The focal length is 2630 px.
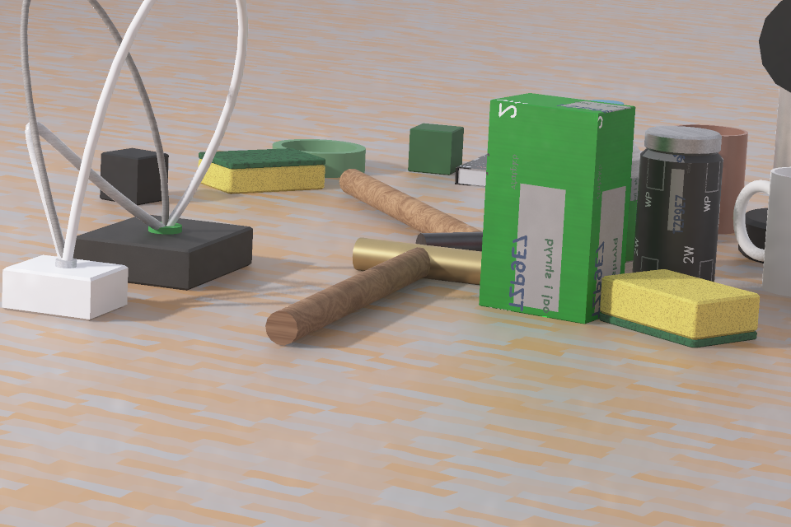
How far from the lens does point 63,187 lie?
246.5 cm

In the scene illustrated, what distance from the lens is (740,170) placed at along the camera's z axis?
2.389 m

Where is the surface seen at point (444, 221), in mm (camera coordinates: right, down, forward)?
(42, -36, 2255)

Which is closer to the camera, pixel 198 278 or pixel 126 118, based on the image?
pixel 198 278

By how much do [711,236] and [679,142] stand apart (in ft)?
0.266

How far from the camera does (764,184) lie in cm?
216.0

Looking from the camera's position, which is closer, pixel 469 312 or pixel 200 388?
pixel 200 388

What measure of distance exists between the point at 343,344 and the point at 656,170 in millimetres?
323

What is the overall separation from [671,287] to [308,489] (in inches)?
20.85

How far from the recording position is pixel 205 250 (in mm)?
2055

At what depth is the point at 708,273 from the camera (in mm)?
2070

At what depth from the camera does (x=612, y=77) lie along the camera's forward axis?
11.507 ft

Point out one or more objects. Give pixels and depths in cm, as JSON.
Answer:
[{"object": "sponge", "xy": [679, 308], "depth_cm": 192.9}, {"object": "cube", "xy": [133, 174], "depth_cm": 238.5}]

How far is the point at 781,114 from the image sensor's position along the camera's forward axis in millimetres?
2261

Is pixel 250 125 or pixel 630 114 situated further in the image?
pixel 250 125

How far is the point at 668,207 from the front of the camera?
2050mm

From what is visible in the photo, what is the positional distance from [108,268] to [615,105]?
0.403 metres

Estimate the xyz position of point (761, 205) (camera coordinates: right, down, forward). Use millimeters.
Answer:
(356, -56, 2557)
